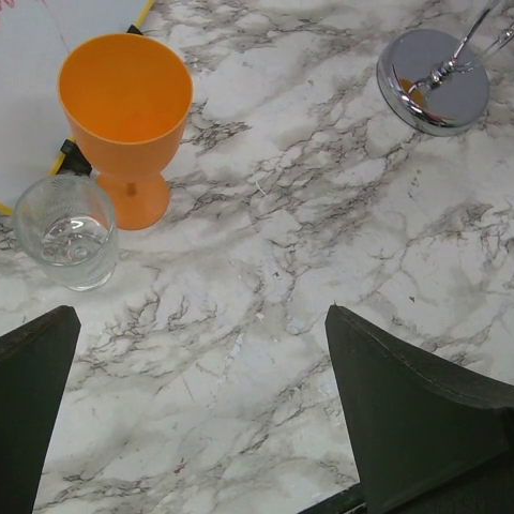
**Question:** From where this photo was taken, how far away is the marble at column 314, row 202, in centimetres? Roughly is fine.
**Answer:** 46cm

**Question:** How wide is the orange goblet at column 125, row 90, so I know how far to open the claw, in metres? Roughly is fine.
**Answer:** 0.08m

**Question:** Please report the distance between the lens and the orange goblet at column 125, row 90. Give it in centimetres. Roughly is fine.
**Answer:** 31cm

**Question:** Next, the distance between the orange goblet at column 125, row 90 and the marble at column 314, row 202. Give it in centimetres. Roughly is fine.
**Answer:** 24cm

